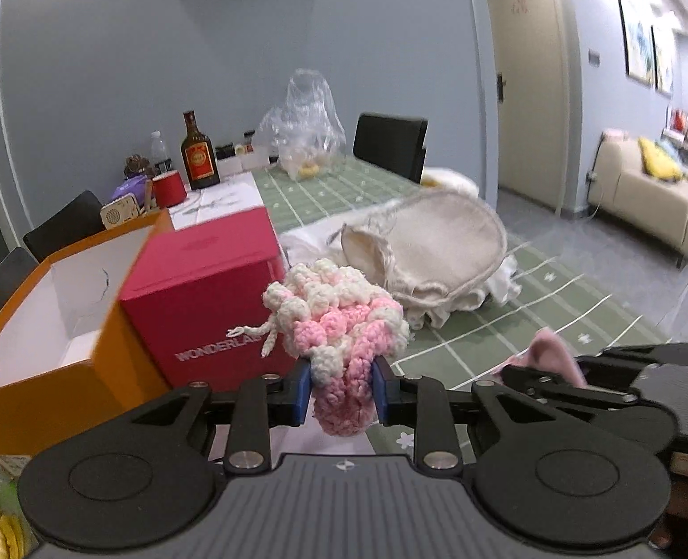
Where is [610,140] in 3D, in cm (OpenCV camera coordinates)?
(223.1, -119.9, 196.1)

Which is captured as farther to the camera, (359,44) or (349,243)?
(359,44)

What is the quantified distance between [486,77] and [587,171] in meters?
1.654

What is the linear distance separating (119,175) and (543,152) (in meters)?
3.007

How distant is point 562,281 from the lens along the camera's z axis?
1.098 feet

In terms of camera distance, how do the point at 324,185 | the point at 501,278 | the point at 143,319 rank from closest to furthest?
the point at 143,319
the point at 501,278
the point at 324,185

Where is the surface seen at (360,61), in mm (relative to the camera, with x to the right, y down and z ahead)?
(62, -850, 1102)

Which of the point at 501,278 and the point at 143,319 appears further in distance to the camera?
the point at 501,278

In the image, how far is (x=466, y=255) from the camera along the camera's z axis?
30.6cm

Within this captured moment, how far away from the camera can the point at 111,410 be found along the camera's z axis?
16.4 centimetres

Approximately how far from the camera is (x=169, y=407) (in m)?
0.084

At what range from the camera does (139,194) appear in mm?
809

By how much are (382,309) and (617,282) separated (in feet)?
7.457

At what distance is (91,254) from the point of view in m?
0.360

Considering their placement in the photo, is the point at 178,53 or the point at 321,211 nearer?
the point at 321,211

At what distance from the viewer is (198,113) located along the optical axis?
0.984 metres

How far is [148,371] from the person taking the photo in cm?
21.8

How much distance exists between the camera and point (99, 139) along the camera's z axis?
0.869 metres

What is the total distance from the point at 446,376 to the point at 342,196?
1.590ft

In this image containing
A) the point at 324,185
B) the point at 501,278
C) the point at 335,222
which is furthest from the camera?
the point at 324,185

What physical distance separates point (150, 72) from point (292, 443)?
47.77 inches

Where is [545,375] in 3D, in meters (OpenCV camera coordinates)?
(0.123, 0.058, 0.172)

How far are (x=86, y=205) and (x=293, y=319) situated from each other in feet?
3.392
